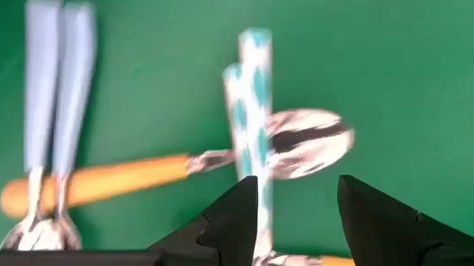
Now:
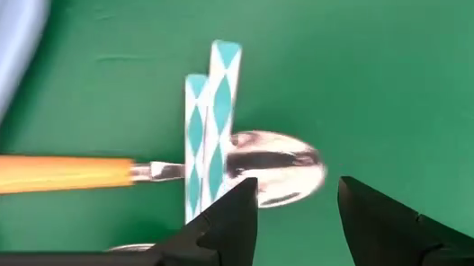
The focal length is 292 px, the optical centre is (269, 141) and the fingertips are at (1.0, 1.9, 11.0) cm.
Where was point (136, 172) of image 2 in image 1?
[192, 163]
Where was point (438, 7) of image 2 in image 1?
out of view
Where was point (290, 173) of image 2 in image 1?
[321, 143]
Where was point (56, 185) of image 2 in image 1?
[128, 187]
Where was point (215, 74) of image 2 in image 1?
[247, 64]
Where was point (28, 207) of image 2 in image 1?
[111, 208]
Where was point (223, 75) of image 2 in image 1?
[254, 63]
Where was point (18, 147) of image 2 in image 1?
[93, 160]
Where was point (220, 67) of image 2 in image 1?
[253, 57]
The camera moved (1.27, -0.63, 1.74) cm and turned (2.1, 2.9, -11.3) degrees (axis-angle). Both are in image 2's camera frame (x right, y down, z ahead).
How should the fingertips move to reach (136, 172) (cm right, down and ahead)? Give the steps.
In image 1: (192, 163)
Lens distortion: small
With the camera's turn undone = (192, 163) rotated by (-2.1, -2.9, 11.3) degrees = (172, 157)
Parallax in x = 172 − 136 = 36 px
Pixels from centre = 172 − 269 = -97 px
Depth = (focal length × move right − pixels from centre × move ahead) ÷ parallax = (292 × 1.27 − (-97) × 1.74) ÷ 36 = (370.84 − (-168.78)) ÷ 36 = 539.62 ÷ 36 = 15.0 cm
Right of the camera = (x − centre x) × depth ÷ focal length = (136 − 269) × 15.0 ÷ 292 = -6.8 cm
Down from the camera = (y − centre y) × depth ÷ focal length = (172 − 141) × 15.0 ÷ 292 = 1.6 cm
From the fingertips = (right, down, depth) − fingertips = (-6.8, 1.6, 15.0) − (1.0, 1.9, 11.0) = (-7.8, -0.3, 4.0) cm
Would the fingertips close on that exact spot? no
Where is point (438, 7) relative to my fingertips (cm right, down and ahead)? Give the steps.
In image 1: out of view, so can't triangulate
Depth by eye ≈ 18.8 cm
Right of the camera = (x − centre x) × depth ÷ focal length = (438 − 269) × 18.8 ÷ 292 = 10.9 cm
Down from the camera = (y − centre y) × depth ÷ focal length = (7 − 141) × 18.8 ÷ 292 = -8.6 cm
From the fingertips = (right, down, depth) − fingertips = (10.9, -8.6, 18.8) − (1.0, 1.9, 11.0) = (9.9, -10.5, 7.8) cm
Would the fingertips close on that exact spot? no
